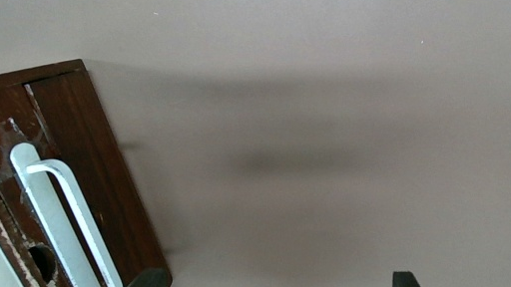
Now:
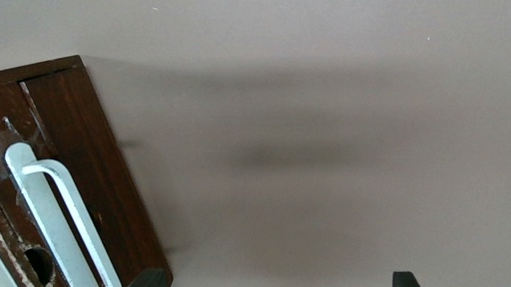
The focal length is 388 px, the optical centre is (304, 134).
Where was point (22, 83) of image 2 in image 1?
[27, 85]
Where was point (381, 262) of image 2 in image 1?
[379, 263]
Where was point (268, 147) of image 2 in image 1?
[267, 149]
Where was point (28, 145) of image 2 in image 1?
[32, 146]
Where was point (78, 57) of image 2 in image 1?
[80, 61]
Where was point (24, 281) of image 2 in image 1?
[28, 278]
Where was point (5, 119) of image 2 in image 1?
[10, 119]
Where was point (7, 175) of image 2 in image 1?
[12, 174]
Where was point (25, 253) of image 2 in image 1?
[29, 250]
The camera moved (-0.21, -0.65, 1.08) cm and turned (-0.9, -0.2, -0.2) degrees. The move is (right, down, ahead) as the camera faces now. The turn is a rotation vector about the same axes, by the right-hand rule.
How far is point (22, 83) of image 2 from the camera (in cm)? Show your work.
In image 1: (27, 85)
Lens distortion: small
Corrected for the turn = (27, 85) rotated by (0.9, 0.2, 0.2) degrees = (29, 78)
Disparity in x = 29 - 22 = 7 px, too small to triangulate
Depth ≈ 37.7 cm
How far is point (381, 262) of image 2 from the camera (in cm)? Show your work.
In image 1: (379, 263)
Lens distortion: small
Corrected for the turn = (379, 263) rotated by (0.9, 0.2, 0.2) degrees = (380, 257)
Disparity in y = 257 - 262 = -5 px, too small to triangulate
Depth ≈ 58.1 cm
